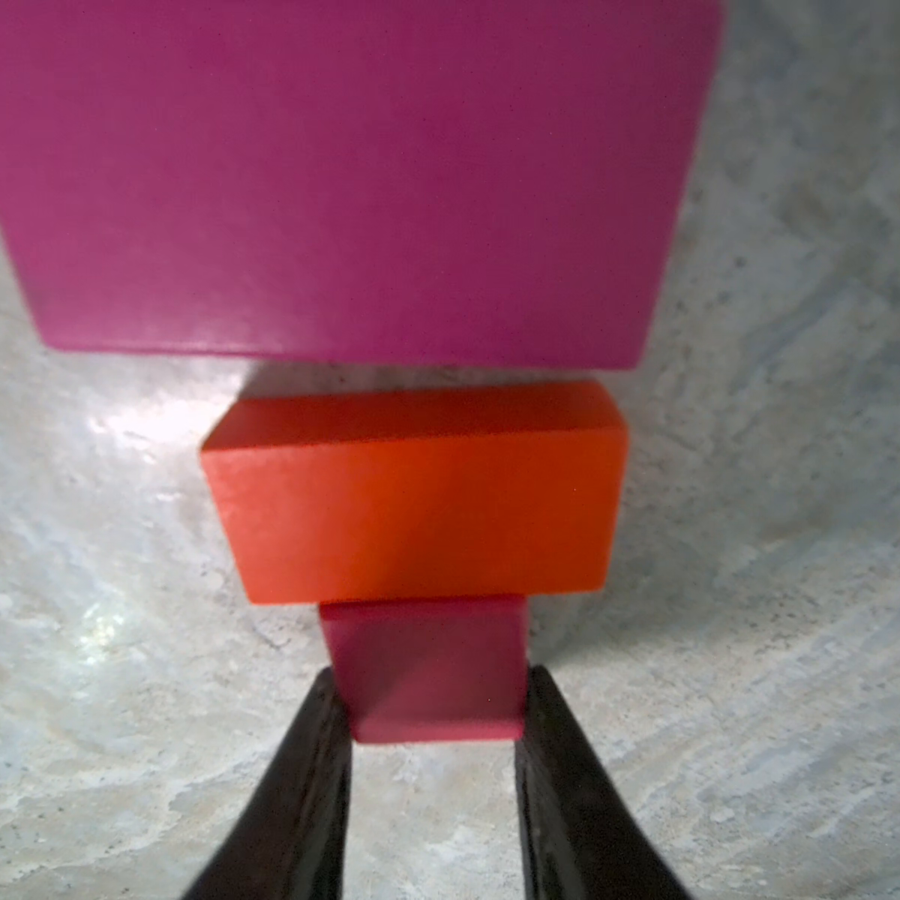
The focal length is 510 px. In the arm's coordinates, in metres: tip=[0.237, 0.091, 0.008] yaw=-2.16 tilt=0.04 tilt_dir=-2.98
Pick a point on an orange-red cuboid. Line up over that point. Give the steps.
Orange-red cuboid: at (418, 505)
Where the gripper would land: (428, 733)
Error right in the image ≈ -0.002 m
Error up in the image ≈ 0.052 m
Image right, in the arm's axes = (cos(yaw), sin(yaw)) = (cos(-2.16), sin(-2.16)) = (-0.556, -0.831)
Image up, in the arm's axes = (-sin(yaw), cos(yaw)) = (0.831, -0.556)
Move = error right × image right + error up × image up = -0.002 × (-0.556, -0.831) + 0.052 × (0.831, -0.556) = (0.044, -0.027) m
New position = tip + move = (0.237, 0.091) + (0.044, -0.027) = (0.281, 0.064) m
Length of the move = √(0.044² + (-0.027)²) = 0.052 m
Lined up to begin with (within 0.02 m)? 0.052 ≥ 0.02, so no
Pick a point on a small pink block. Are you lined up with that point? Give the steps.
Small pink block: at (424, 655)
Where the gripper would land: (428, 733)
Error right in the image ≈ -0.001 m
Error up in the image ≈ 0.025 m
Image right, in the arm's axes = (cos(yaw), sin(yaw)) = (cos(-2.16), sin(-2.16)) = (-0.556, -0.831)
Image up, in the arm's axes = (-sin(yaw), cos(yaw)) = (0.831, -0.556)
Move = error right × image right + error up × image up = -0.001 × (-0.556, -0.831) + 0.025 × (0.831, -0.556) = (0.021, -0.013) m
New position = tip + move = (0.237, 0.091) + (0.021, -0.013) = (0.258, 0.078) m
Length of the move = √(0.021² + (-0.013)²) = 0.025 m
Lined up (within 0.02 m)? 0.025 ≥ 0.02, so no
